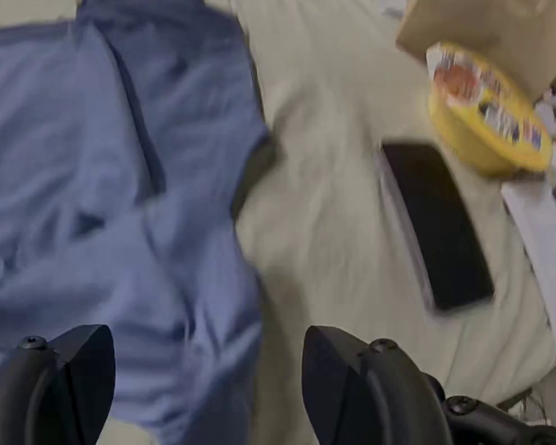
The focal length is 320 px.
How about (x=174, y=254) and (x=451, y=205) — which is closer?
(x=174, y=254)

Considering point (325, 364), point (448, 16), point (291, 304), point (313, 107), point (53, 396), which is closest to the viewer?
point (53, 396)

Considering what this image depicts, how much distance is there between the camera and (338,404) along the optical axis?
8.8 centimetres

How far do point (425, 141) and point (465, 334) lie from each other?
0.187 m

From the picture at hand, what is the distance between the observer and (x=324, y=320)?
0.208 m

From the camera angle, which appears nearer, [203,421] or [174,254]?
[203,421]

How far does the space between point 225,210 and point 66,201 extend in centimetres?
12.2

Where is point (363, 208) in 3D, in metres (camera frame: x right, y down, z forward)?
(0.070, -0.011, 0.258)

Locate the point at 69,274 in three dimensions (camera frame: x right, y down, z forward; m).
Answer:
(-0.129, 0.036, 0.170)

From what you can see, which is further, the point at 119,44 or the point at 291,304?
the point at 119,44

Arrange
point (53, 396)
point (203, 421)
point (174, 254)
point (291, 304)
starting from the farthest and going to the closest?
1. point (291, 304)
2. point (174, 254)
3. point (203, 421)
4. point (53, 396)

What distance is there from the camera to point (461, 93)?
28.9cm

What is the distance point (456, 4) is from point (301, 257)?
1.247 ft

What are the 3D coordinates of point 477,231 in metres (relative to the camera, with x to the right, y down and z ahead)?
(0.189, 0.011, 0.269)

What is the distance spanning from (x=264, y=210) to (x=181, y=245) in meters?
0.072

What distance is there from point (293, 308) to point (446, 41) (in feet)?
1.331

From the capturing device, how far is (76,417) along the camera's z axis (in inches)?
2.58

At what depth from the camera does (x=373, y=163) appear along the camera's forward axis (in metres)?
0.283

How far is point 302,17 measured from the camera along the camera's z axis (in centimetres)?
39.8

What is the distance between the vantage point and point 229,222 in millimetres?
207

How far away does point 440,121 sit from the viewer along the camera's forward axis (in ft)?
1.039

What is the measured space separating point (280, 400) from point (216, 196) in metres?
0.142

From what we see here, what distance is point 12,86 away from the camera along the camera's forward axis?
24.2 centimetres
